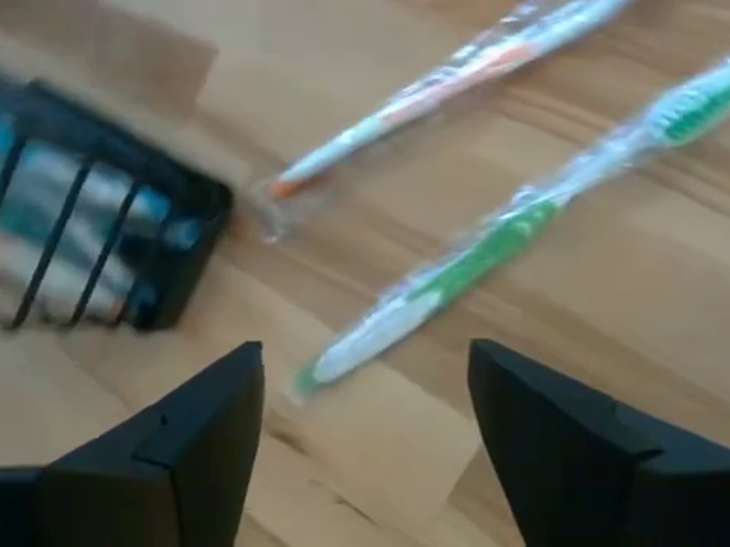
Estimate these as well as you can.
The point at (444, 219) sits 7.7 inches from the camera.
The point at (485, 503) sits 7.2 inches from the camera.
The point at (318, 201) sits 8.5 inches from the camera.
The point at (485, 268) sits 7.4 inches from the camera.
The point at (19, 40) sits 11.7 inches from the camera.
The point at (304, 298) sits 8.4 inches from the camera.
